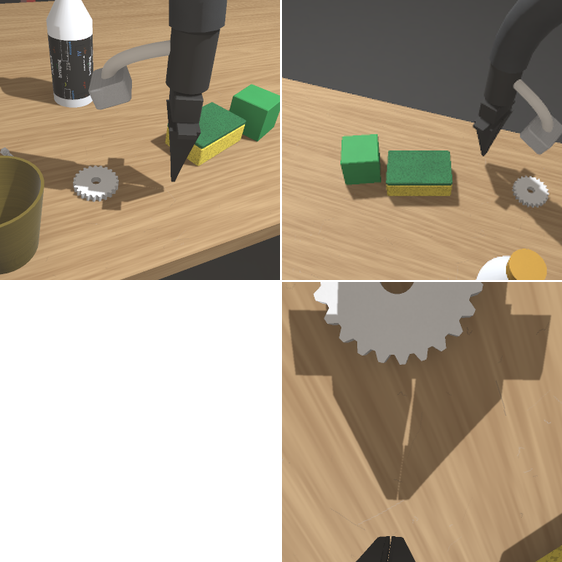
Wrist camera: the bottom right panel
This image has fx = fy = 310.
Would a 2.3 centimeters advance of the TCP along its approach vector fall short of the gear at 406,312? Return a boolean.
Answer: False
